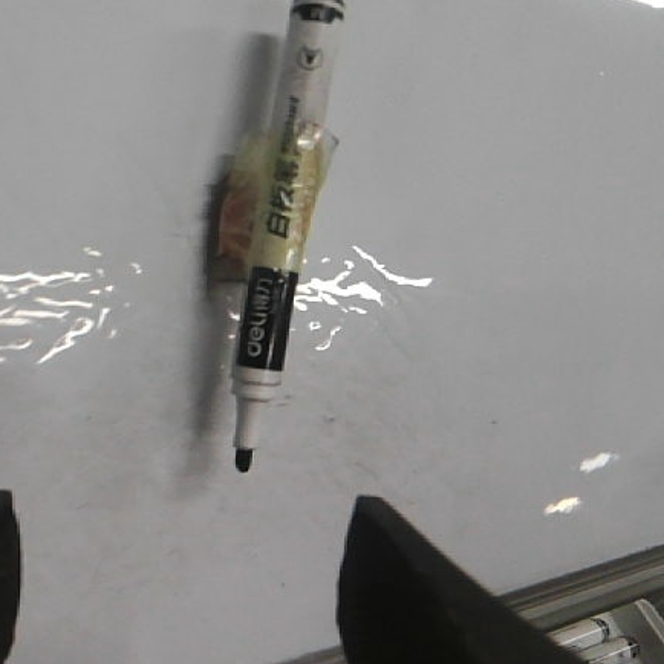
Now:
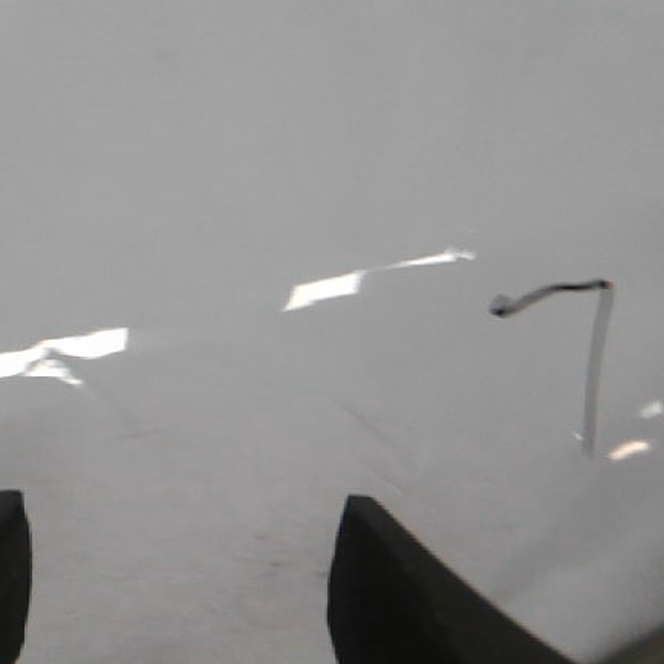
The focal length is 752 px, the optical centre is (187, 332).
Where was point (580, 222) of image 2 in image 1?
[597, 144]
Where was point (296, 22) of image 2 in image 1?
out of view
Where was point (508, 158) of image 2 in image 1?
[545, 65]
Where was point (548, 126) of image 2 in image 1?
[584, 46]
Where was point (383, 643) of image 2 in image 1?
on the gripper
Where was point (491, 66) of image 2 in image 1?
out of view
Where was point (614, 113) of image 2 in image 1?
[641, 52]
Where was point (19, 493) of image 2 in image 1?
on the gripper
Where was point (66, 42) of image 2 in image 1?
out of view
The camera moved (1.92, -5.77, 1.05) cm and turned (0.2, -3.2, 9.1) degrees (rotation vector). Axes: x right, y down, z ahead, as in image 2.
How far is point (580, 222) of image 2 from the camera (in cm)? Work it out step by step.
Same point in image 1: (597, 144)
Lens distortion: small
Corrected for the turn = (597, 144) rotated by (-0.2, 3.2, -9.1) degrees = (616, 73)
Shift in y = 73 - 222 = -149 px
Pixels from centre = 73 - 332 = -259 px
Depth = (focal length * move down - pixels from centre * move ahead) / shift = (752 * (-5.77) - (-259) * 1.05) / (-149) = (-4339.04 - (-271.95)) / (-149) = -4067.09 / (-149) = 27.3 cm
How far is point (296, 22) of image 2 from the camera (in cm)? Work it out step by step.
Same point in image 1: out of view, so can't triangulate
Depth: about 22.4 cm
